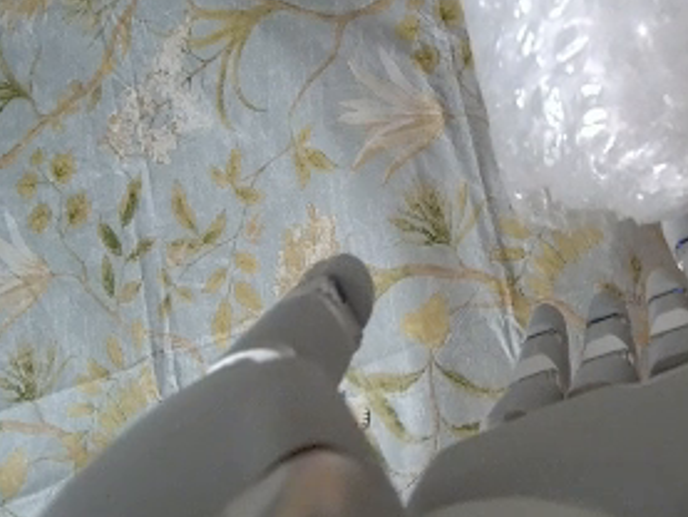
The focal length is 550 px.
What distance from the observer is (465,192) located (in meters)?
0.477

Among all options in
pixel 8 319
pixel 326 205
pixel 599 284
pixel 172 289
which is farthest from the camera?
pixel 8 319

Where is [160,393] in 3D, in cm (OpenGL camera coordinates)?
(-15.8, -11.6, -59.1)

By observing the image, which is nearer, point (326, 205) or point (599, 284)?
point (599, 284)

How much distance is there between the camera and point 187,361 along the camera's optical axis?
0.584 meters

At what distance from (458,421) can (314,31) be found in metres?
0.372

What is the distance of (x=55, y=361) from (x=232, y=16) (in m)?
0.355

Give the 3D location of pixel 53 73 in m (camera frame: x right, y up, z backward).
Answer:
(-0.294, 0.185, -0.718)

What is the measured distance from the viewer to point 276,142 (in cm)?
56.6

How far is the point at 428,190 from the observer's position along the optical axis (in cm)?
48.9

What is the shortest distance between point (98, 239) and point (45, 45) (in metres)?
0.224

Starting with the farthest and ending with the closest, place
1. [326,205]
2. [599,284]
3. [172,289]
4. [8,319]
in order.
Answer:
[8,319]
[172,289]
[326,205]
[599,284]

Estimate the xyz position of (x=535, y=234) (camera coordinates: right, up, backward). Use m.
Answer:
(0.162, 0.019, -0.449)

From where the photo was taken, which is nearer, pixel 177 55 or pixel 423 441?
pixel 423 441

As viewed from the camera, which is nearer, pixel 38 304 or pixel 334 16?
pixel 334 16

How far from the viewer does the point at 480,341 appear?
0.434m

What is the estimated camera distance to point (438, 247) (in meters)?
0.473

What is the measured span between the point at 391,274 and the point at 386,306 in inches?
1.02

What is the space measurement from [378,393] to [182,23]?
1.357 feet

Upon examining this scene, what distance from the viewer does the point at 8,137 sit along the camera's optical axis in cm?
73.0

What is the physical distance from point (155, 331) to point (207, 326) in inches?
2.18

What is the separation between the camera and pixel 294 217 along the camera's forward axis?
0.547 meters

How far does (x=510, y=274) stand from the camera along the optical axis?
448mm
